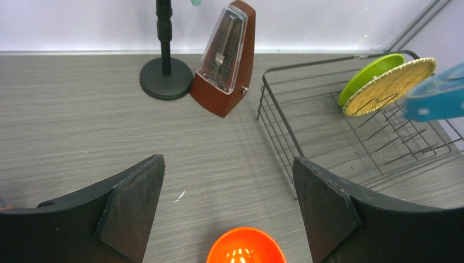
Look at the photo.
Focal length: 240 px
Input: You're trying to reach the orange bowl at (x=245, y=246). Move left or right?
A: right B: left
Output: A
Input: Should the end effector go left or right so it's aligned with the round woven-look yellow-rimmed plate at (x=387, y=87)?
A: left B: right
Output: B
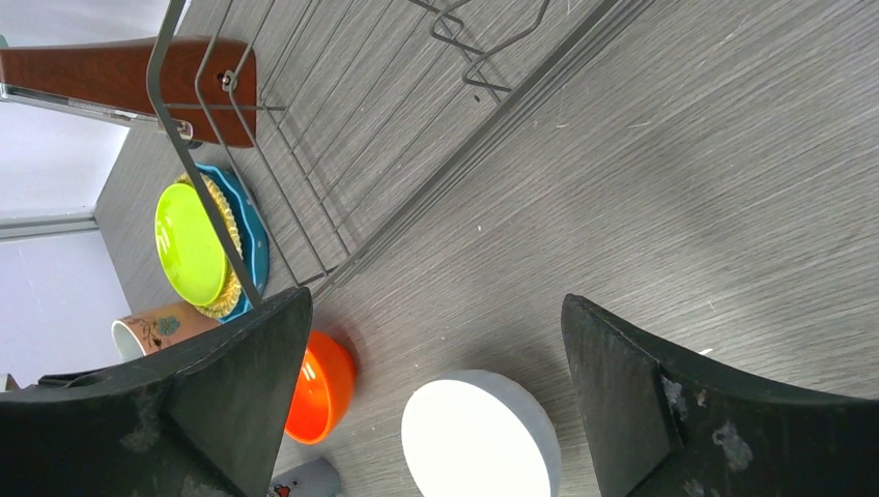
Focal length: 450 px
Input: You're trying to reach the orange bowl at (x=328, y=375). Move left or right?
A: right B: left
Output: B
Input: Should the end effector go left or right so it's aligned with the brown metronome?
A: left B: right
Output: A
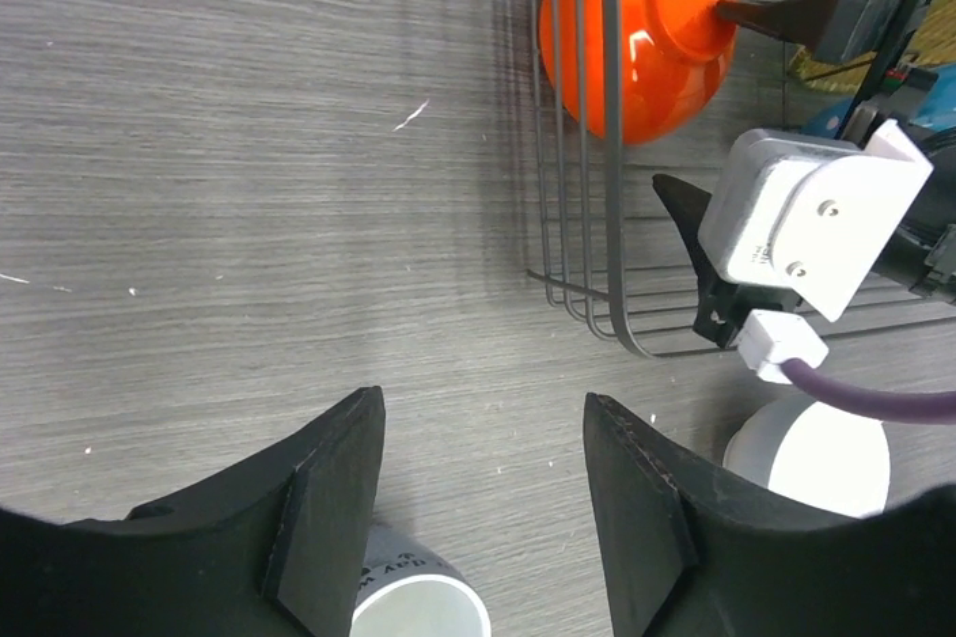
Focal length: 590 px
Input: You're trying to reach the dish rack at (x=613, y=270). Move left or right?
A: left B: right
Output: B
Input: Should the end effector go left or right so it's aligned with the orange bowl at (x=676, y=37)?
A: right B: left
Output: A
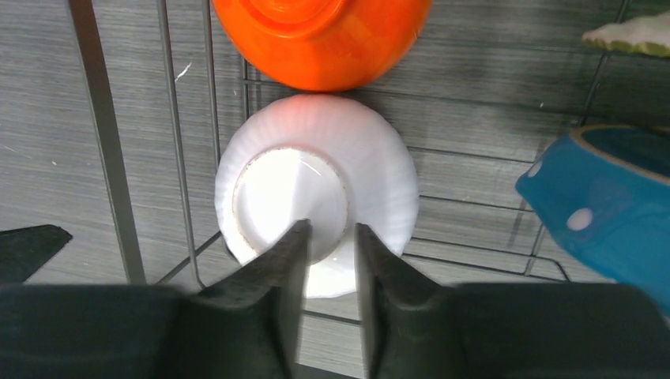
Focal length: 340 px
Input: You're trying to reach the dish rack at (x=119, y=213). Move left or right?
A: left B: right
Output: A
